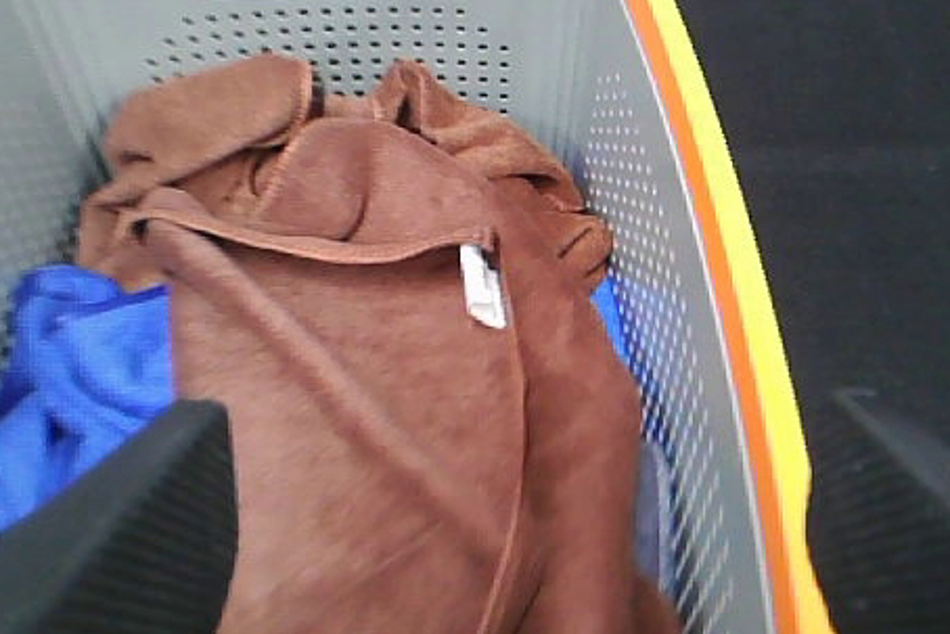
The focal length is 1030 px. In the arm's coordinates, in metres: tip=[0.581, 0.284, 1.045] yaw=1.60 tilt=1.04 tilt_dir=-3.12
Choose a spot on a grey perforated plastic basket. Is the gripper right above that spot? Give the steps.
Grey perforated plastic basket: pixel (689, 266)
Going straight down, the gripper lands: below the picture
Gap right in the picture: about 0.063 m
Gap up in the picture: about 0.142 m
Picture right, in the arm's axes = (cos(yaw), sin(yaw)) = (cos(1.60), sin(1.60)) = (-0.029, 1.000)
Picture up, in the arm's axes = (-sin(yaw), cos(yaw)) = (-1.000, -0.029)
Move = gap right * picture right + gap up * picture up = 0.063 * (-0.029, 1.000) + 0.142 * (-1.000, -0.029) = (-0.144, 0.059) m
New position = tip + move = (0.581, 0.284) + (-0.144, 0.059) = (0.437, 0.343) m
Length of the move = sqrt((-0.144)^2 + 0.059^2) = 0.156 m
Lined up (within 0.02 m)? 0.156 >= 0.02, so no
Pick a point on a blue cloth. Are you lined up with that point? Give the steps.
Blue cloth: pixel (53, 371)
Going straight down, the gripper lands: below the picture
Gap right in the picture: about -0.163 m
Gap up in the picture: about 0.142 m
Picture right, in the arm's axes = (cos(yaw), sin(yaw)) = (cos(1.60), sin(1.60)) = (-0.029, 1.000)
Picture up, in the arm's axes = (-sin(yaw), cos(yaw)) = (-1.000, -0.029)
Move = gap right * picture right + gap up * picture up = -0.163 * (-0.029, 1.000) + 0.142 * (-1.000, -0.029) = (-0.137, -0.167) m
New position = tip + move = (0.581, 0.284) + (-0.137, -0.167) = (0.444, 0.117) m
Length of the move = sqrt((-0.137)^2 + (-0.167)^2) = 0.216 m
Lined up (within 0.02 m)? 0.216 >= 0.02, so no
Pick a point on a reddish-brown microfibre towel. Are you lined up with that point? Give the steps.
Reddish-brown microfibre towel: pixel (375, 371)
Going straight down, the gripper lands: below the picture
Gap right in the picture: about -0.044 m
Gap up in the picture: about 0.143 m
Picture right, in the arm's axes = (cos(yaw), sin(yaw)) = (cos(1.60), sin(1.60)) = (-0.029, 1.000)
Picture up, in the arm's axes = (-sin(yaw), cos(yaw)) = (-1.000, -0.029)
Move = gap right * picture right + gap up * picture up = -0.044 * (-0.029, 1.000) + 0.143 * (-1.000, -0.029) = (-0.142, -0.048) m
New position = tip + move = (0.581, 0.284) + (-0.142, -0.048) = (0.439, 0.236) m
Length of the move = sqrt((-0.142)^2 + (-0.048)^2) = 0.150 m
Lined up (within 0.02 m)? 0.150 >= 0.02, so no
